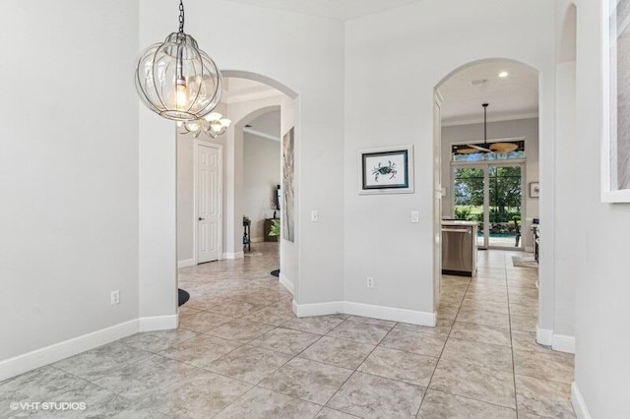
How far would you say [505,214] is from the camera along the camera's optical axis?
369 inches

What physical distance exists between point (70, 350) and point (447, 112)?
28.1ft

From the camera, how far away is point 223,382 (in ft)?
7.77

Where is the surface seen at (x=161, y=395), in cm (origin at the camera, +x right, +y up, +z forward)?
(-98, -120, 219)

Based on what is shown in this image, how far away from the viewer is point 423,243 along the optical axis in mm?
3559

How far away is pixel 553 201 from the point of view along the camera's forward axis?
3.00 meters

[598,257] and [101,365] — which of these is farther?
[101,365]

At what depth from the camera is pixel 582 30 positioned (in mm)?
2051

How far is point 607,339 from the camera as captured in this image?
1.54 m

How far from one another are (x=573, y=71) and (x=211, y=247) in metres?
6.59

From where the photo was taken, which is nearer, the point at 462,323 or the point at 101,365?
the point at 101,365

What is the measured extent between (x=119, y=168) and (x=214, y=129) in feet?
9.39

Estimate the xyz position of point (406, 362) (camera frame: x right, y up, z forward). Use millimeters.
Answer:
(716, -1204, 2680)

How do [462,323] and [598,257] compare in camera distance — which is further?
[462,323]

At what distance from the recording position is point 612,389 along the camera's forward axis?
4.83 feet

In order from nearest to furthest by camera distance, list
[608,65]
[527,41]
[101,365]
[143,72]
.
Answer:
[608,65] → [143,72] → [101,365] → [527,41]

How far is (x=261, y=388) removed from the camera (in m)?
2.29

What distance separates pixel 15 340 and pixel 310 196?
2.73 m

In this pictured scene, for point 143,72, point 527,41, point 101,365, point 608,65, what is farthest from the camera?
point 527,41

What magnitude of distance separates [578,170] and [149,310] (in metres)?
3.70

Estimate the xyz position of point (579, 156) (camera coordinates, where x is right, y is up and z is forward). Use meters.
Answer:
(1.64, 0.33, 2.11)

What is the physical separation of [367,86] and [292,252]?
2487 millimetres

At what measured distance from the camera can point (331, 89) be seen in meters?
3.90
